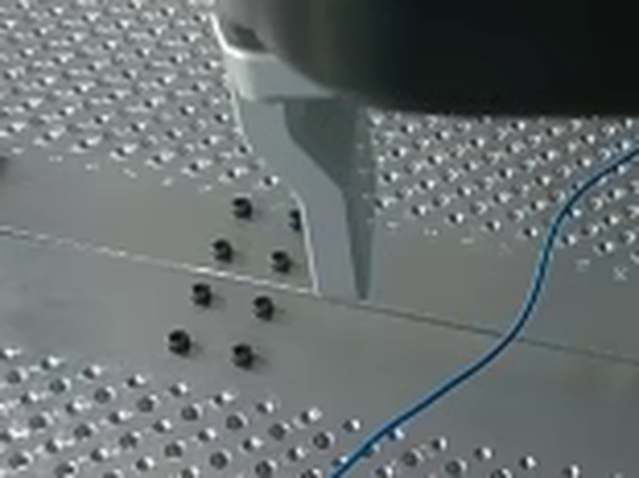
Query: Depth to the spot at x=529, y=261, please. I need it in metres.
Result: 0.629
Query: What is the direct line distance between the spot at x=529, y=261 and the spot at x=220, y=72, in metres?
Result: 0.218
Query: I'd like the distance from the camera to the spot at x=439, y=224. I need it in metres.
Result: 0.646
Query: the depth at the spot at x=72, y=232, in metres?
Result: 0.642
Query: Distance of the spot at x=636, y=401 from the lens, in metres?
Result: 0.569
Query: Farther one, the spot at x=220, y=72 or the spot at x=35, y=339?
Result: spot at x=220, y=72
